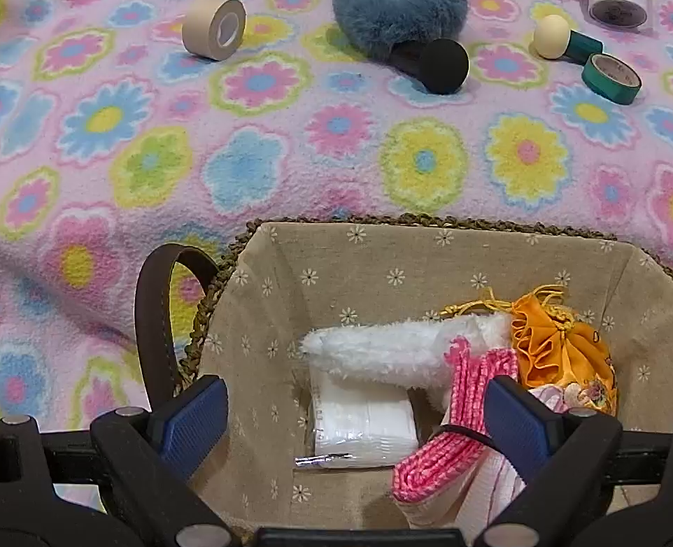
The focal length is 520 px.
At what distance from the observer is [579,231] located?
27.4 centimetres

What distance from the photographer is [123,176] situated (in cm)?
28.5

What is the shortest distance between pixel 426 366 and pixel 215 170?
16.0cm

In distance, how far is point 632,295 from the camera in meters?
0.263

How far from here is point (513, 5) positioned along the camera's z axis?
45.3 centimetres

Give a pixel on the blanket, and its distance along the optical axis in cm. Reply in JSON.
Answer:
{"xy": [110, 143], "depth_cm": 30.0}

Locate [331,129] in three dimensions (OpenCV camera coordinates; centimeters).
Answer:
(-0.3, -8.3, 29.5)

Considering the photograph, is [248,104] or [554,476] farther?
[248,104]

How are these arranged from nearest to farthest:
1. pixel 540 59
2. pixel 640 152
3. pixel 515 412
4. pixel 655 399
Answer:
pixel 515 412
pixel 655 399
pixel 640 152
pixel 540 59

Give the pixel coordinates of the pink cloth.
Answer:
(453, 437)

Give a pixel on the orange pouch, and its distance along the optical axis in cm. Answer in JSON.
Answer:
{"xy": [562, 343], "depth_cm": 23.4}

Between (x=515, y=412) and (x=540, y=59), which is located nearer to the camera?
(x=515, y=412)

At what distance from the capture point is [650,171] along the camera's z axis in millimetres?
290

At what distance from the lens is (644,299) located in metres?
0.254

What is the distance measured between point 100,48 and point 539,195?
0.345m

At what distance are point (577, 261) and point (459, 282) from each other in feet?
0.231

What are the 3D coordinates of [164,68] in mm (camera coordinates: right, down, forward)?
(-127, -149, 346)

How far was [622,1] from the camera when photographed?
15.93 inches

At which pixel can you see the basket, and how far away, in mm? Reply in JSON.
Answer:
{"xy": [425, 234], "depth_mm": 272}

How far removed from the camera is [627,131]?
1.030 ft

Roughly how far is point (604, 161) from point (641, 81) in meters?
0.124
